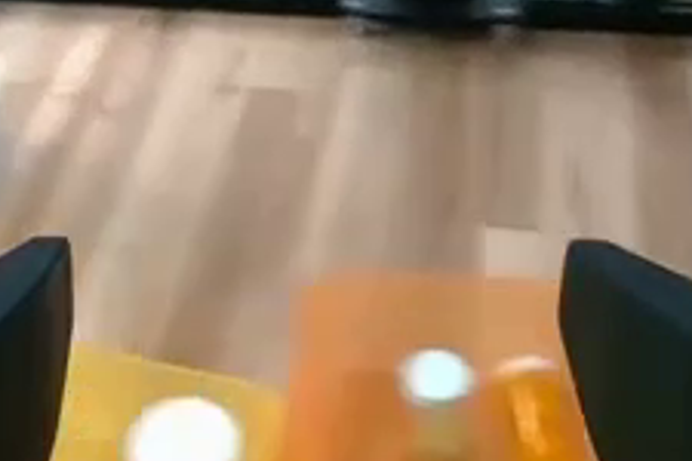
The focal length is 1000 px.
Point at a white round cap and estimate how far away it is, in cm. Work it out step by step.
Pixel: (182, 450)
Edge pixels: (127, 445), (241, 445)
Span in the image = 241 - 127 = 114 px
Actual span: about 5.0 cm
Depth = focal length * actual span / span in the image = 1000 * 5.0 / 114 = 43.9 cm
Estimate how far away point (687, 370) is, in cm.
8.2
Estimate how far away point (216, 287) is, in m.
0.576
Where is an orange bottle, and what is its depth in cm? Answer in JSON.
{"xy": [530, 379], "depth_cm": 49.2}
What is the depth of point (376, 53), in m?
0.734
